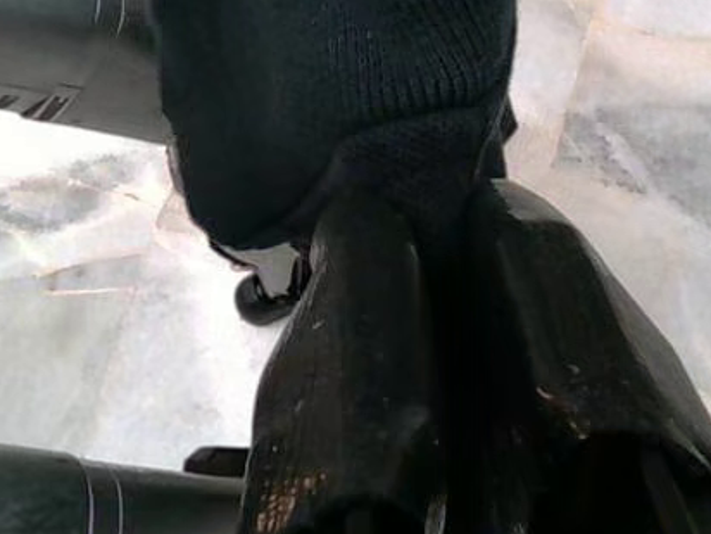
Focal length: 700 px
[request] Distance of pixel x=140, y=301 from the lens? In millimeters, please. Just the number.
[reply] 870
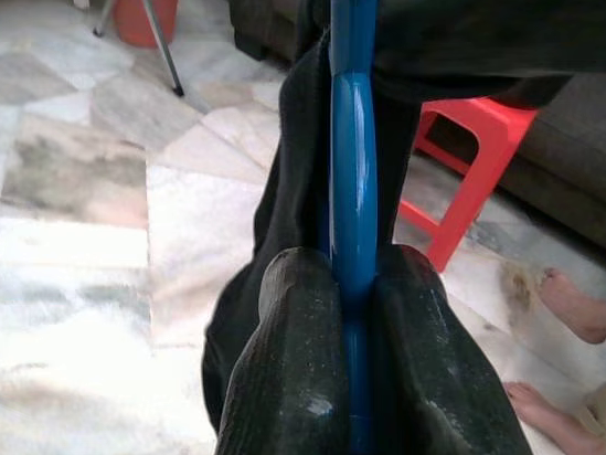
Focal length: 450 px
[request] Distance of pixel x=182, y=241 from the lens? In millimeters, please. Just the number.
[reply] 1017
